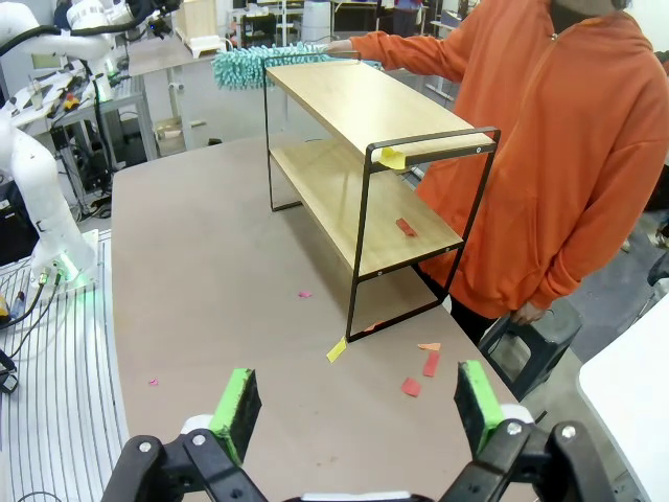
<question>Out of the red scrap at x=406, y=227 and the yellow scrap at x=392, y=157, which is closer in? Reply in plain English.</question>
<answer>Looking at the red scrap at x=406, y=227 and the yellow scrap at x=392, y=157, the camera sits closer to the yellow scrap.</answer>
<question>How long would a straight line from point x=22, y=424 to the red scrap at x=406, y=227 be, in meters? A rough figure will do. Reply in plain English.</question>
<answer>Measured in 3D, the distance from point x=22, y=424 to the red scrap at x=406, y=227 is 0.89 meters.</answer>
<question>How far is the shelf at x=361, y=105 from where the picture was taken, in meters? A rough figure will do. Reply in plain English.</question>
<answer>The estimated depth of the shelf at x=361, y=105 from the camera is 0.50 meters.</answer>
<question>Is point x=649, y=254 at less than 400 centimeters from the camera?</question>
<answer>yep</answer>
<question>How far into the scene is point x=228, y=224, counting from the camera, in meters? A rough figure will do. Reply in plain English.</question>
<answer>Looking through the camera, point x=228, y=224 is about 0.86 meters away.</answer>
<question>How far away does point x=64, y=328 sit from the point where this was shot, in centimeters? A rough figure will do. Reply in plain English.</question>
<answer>Point x=64, y=328 is at a depth of 79 centimeters.</answer>
